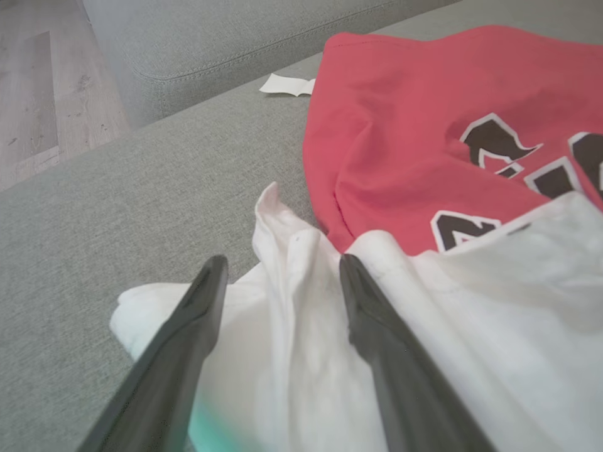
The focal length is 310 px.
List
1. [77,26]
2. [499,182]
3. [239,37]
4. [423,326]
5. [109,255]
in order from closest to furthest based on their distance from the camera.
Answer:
[423,326]
[499,182]
[109,255]
[239,37]
[77,26]

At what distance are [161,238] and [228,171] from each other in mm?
55

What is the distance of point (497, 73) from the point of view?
0.190 metres

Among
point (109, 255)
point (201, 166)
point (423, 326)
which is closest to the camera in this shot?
point (423, 326)

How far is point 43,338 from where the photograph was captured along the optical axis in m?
0.124

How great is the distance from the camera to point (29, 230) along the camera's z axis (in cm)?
17.0

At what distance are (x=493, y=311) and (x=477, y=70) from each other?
0.166 meters

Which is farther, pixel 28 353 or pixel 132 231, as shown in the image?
pixel 132 231

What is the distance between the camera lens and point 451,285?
96 millimetres

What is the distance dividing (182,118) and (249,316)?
0.633 feet

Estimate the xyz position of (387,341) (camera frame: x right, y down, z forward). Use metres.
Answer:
(0.021, 0.027, 0.073)

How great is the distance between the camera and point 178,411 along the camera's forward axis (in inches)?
2.47

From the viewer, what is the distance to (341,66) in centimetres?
22.7

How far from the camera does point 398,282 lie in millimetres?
96

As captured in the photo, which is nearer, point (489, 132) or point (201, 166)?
point (489, 132)

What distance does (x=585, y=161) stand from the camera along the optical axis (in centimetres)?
12.1

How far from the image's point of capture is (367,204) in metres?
0.131

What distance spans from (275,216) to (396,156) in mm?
67

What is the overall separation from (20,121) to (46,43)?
72.7cm

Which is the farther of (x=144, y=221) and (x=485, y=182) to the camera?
(x=144, y=221)

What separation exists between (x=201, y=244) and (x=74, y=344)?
0.069 m

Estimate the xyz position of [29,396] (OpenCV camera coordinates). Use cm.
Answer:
(-10.9, 6.8, 10.9)

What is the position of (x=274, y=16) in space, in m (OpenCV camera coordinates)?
(-0.035, -0.275, 0.406)
